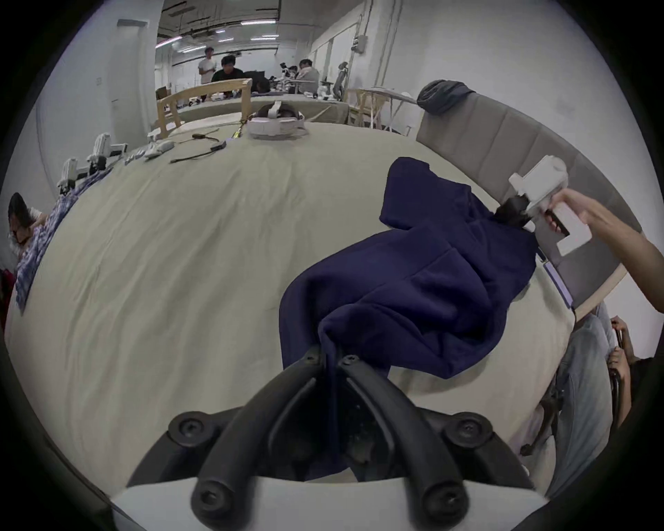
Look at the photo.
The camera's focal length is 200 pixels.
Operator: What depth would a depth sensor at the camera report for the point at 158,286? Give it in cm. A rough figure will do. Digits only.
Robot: 17
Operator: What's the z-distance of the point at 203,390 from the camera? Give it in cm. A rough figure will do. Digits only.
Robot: 12
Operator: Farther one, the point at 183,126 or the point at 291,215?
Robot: point at 183,126
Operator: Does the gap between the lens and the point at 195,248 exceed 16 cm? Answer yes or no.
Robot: yes
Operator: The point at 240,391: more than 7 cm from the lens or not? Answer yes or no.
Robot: yes
